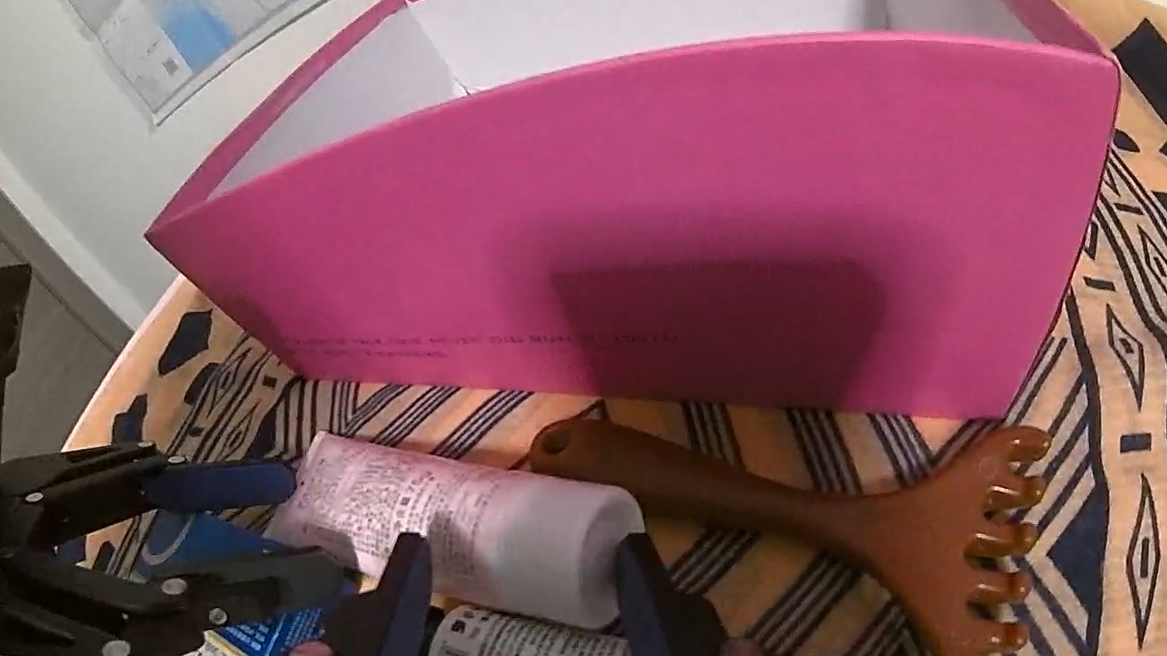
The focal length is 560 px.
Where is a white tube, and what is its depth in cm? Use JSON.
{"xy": [519, 541], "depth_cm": 11.8}
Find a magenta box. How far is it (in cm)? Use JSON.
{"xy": [775, 141], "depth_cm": 7.8}
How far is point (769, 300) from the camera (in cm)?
11.2
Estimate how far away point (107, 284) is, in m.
1.087
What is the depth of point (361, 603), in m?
0.089
